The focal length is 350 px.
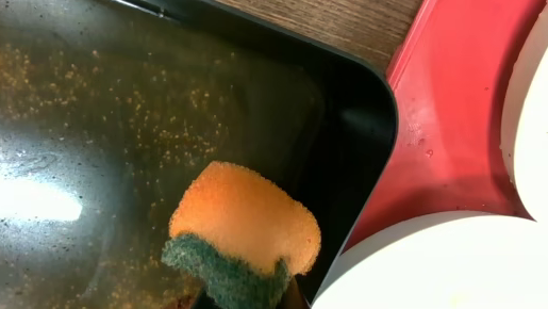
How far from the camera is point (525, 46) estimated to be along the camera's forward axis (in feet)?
0.495

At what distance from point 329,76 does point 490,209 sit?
12.7cm

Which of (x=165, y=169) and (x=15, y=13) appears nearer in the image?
(x=15, y=13)

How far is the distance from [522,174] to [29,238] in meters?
0.217

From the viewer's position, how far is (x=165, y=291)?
162 mm

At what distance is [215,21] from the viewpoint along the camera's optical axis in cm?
10.9

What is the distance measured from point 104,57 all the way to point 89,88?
0.043ft

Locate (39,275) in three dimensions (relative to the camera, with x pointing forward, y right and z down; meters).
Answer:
(0.144, -0.103, 0.053)

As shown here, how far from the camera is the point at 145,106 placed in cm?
12.9

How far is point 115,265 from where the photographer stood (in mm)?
151

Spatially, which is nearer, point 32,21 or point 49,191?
point 32,21

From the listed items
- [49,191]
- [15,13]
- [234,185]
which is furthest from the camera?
[49,191]

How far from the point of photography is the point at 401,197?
0.174 metres

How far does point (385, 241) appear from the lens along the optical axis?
0.552 ft

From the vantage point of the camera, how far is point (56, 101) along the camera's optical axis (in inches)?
4.76

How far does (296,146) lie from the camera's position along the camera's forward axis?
0.490 ft

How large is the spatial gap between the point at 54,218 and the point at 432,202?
0.578ft

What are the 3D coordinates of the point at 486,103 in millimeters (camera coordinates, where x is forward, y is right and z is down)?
(166, 99, -24)

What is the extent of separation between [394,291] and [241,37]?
0.160m

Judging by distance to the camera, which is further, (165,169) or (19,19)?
(165,169)

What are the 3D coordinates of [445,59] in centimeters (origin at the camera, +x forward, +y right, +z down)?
(15.2, 7.3, -4.1)

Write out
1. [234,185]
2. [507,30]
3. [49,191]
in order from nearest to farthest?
[234,185], [49,191], [507,30]

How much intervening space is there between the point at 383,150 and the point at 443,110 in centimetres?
6.5
